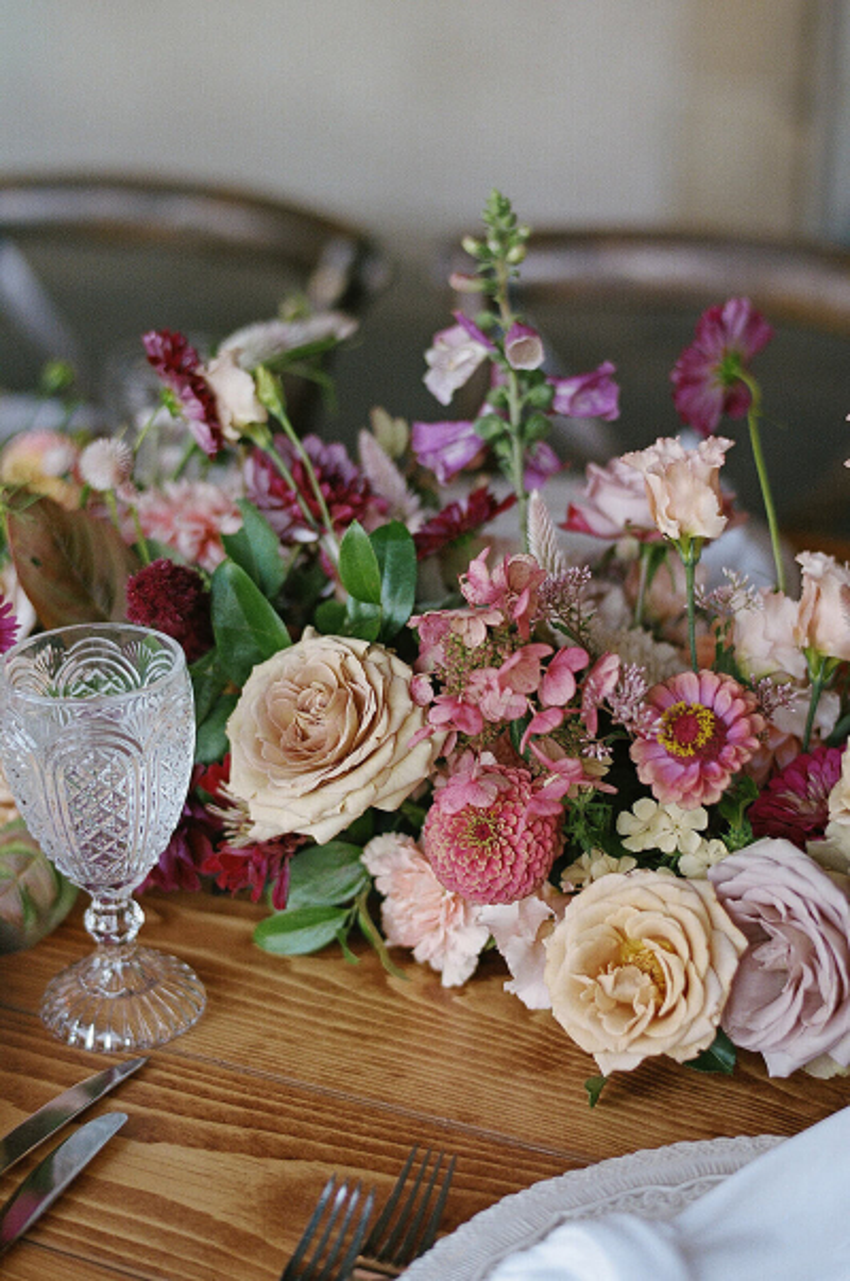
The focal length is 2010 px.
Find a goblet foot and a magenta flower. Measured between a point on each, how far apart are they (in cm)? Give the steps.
Goblet foot: at (124, 1001), depth ≈ 88.5 cm
Magenta flower: at (494, 840), depth ≈ 84.3 cm
Difference across the image ≈ 17.8 cm
Depth difference = 88.5 − 84.3 = 4.2 cm
Straight-line distance = √(difference across the image² + depth difference²) = √(17.8² + 4.2²) = 18.3 cm
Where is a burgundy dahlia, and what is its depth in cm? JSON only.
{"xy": [185, 385], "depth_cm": 95.3}
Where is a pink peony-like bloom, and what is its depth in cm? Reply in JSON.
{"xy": [423, 910], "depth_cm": 90.5}
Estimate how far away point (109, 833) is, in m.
0.85
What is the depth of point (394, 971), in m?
0.91
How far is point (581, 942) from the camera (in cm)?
81.8
